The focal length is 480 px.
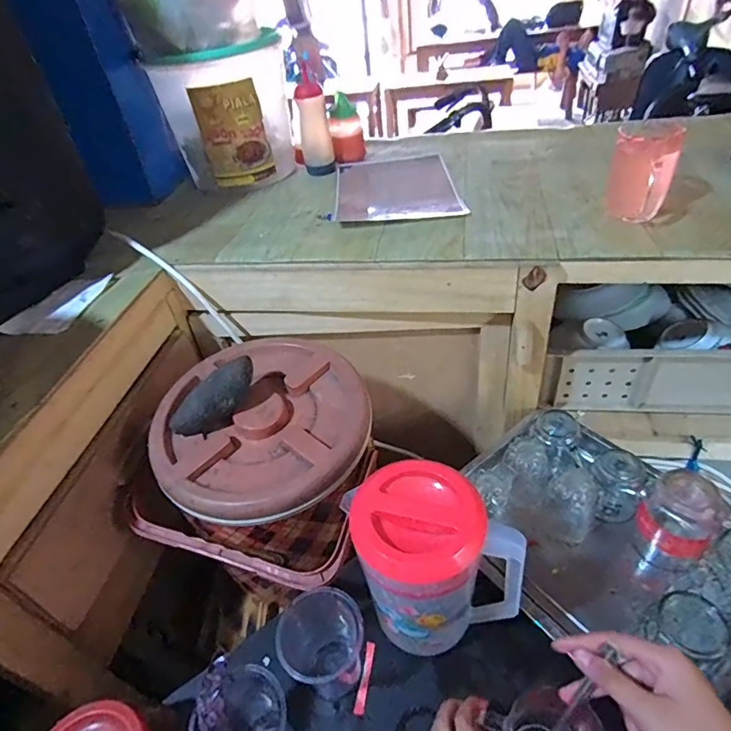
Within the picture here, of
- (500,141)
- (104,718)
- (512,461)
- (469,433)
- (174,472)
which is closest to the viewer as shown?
(104,718)

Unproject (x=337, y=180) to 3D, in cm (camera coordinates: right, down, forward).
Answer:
(-5.3, -34.6, 90.1)

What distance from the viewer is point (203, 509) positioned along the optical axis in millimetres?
523

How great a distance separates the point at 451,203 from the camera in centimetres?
77.0

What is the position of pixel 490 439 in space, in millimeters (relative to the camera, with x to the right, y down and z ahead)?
(227, 134, 872)

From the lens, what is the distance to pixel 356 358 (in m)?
0.84

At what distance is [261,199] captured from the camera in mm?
890

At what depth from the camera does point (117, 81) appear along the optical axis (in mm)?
795

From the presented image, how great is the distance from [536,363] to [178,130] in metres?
0.77

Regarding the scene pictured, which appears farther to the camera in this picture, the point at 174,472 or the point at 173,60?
the point at 173,60

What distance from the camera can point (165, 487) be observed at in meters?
0.55

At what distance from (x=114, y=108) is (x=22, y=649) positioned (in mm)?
784

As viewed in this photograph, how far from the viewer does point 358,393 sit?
620 mm

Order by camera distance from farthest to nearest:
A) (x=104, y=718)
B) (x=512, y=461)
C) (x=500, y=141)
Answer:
1. (x=500, y=141)
2. (x=512, y=461)
3. (x=104, y=718)

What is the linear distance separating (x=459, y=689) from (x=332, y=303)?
1.689 feet

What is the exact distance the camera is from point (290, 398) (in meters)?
0.64

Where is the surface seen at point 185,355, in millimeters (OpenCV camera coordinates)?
(-287, -16, 769)

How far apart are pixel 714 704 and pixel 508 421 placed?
50.0cm

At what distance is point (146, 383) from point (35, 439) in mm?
185

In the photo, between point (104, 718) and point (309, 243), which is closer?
point (104, 718)

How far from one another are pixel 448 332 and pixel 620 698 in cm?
50.1

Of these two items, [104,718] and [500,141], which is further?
[500,141]

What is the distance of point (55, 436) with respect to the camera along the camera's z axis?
540 mm
